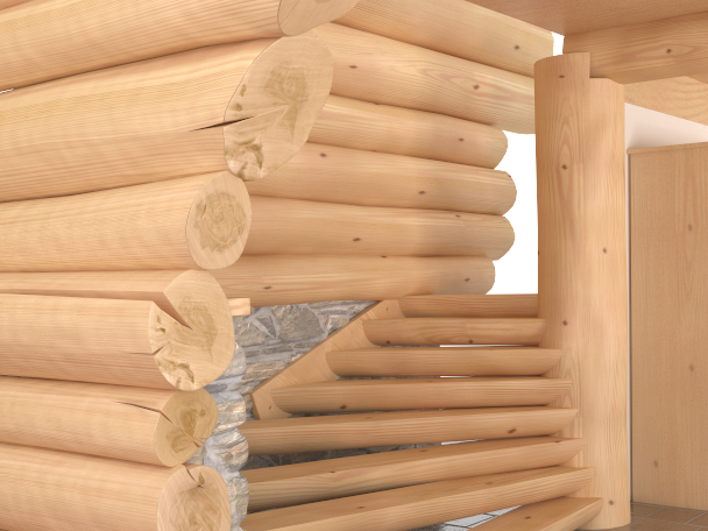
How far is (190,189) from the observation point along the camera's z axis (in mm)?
3805

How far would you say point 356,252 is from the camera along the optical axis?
6.71 m

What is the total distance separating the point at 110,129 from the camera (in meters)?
4.04

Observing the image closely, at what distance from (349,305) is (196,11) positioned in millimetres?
3391

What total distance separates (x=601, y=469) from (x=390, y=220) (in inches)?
83.2

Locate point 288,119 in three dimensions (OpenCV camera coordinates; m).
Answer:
(-0.24, -0.54, 3.89)

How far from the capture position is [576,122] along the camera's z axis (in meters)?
6.35

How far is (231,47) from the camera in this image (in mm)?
3776

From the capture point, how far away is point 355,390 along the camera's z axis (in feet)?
20.3

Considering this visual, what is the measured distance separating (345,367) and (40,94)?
2.83m

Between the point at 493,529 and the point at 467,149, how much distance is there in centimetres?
317

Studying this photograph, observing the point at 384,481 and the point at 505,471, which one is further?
the point at 505,471

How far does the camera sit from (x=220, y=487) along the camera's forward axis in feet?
13.0

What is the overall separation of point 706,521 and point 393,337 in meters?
2.30

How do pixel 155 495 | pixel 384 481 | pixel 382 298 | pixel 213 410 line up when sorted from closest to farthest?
pixel 155 495 → pixel 213 410 → pixel 384 481 → pixel 382 298

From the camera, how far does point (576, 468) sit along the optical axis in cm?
623

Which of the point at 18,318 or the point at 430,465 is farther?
the point at 430,465

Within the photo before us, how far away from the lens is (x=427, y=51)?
287 inches

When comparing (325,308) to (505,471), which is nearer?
(505,471)

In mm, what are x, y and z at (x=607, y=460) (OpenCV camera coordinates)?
(1569, 1206, 6314)

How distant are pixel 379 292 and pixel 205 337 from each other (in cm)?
301

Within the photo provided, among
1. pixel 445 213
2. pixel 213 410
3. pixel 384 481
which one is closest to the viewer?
pixel 213 410

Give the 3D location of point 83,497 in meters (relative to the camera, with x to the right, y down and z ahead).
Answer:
(-1.06, 0.91, 4.00)
